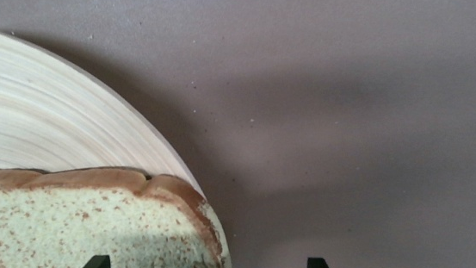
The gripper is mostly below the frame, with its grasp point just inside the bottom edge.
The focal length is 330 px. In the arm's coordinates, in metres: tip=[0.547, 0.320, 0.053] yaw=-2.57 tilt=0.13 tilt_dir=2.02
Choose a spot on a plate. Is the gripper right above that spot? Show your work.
Plate: at (31, 111)
Spot straight below the gripper: (211, 265)
Offset right in the image ≈ -0.091 m
Offset up in the image ≈ 0.074 m
Image right, in the arm's axes = (cos(yaw), sin(yaw)) = (cos(-2.57), sin(-2.57)) = (-0.841, -0.541)
Image up, in the arm's axes = (-sin(yaw), cos(yaw)) = (0.541, -0.841)
Move = offset right × image right + offset up × image up = -0.091 × (-0.841, -0.541) + 0.074 × (0.541, -0.841) = (0.117, -0.013) m
Target = tip + move = (0.547, 0.320) + (0.117, -0.013) = (0.664, 0.307) m
Length of the move = √(0.117² + (-0.013)²) = 0.118 m
Lined up (within 0.02 m)? 0.118 ≥ 0.02, so no
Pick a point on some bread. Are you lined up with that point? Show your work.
Bread: at (43, 223)
Spot straight below the gripper: (211, 265)
Offset right in the image ≈ -0.085 m
Offset up in the image ≈ 0.020 m
Image right, in the arm's axes = (cos(yaw), sin(yaw)) = (cos(-2.57), sin(-2.57)) = (-0.841, -0.541)
Image up, in the arm's axes = (-sin(yaw), cos(yaw)) = (0.541, -0.841)
Move = offset right × image right + offset up × image up = -0.085 × (-0.841, -0.541) + 0.020 × (0.541, -0.841) = (0.082, 0.029) m
Target = tip + move = (0.547, 0.320) + (0.082, 0.029) = (0.629, 0.349) m
Length of the move = √(0.082² + 0.029²) = 0.087 m
Lined up (within 0.02 m)? 0.087 ≥ 0.02, so no
